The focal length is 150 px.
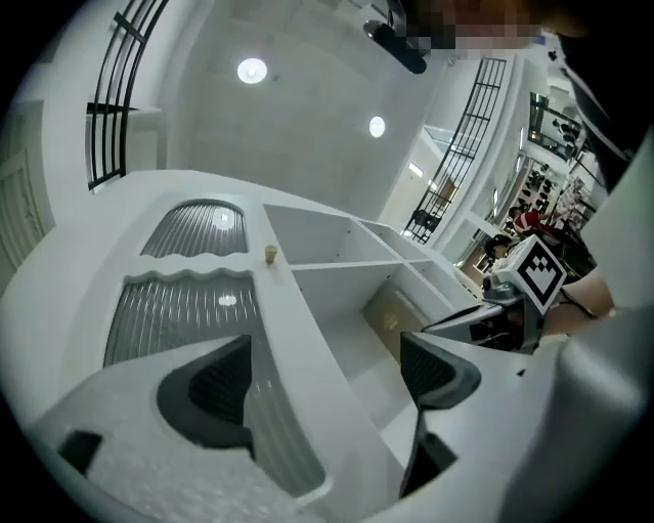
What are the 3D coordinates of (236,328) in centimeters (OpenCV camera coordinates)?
(-9.6, 7.1, 14.4)

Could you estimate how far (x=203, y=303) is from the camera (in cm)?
14.8

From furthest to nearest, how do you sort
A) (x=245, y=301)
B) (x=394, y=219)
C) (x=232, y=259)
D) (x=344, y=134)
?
(x=394, y=219)
(x=344, y=134)
(x=232, y=259)
(x=245, y=301)

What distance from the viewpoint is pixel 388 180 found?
5141mm

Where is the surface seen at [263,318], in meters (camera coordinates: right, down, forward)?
(-0.071, 0.065, 0.161)

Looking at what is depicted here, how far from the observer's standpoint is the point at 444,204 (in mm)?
3823

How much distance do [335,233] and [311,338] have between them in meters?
0.568

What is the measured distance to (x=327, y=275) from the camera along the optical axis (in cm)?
32.1

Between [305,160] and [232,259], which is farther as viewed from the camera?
[305,160]

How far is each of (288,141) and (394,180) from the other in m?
3.894

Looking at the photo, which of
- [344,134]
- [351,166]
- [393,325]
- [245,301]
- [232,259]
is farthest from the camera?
[351,166]

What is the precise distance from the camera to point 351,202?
5.832 metres

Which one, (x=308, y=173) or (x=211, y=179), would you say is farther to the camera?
(x=308, y=173)

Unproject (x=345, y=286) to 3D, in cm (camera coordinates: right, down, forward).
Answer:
(4.7, 6.2, 38.7)

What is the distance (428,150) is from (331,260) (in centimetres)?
682.4

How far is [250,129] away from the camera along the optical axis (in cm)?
302.7

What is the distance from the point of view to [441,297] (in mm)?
386

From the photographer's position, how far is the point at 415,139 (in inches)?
163.04

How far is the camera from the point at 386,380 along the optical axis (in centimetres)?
37.4

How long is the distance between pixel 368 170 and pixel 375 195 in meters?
0.991

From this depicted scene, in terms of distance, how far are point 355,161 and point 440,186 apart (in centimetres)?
285.0

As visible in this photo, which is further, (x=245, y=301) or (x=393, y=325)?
(x=393, y=325)

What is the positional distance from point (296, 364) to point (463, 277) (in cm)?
199.6
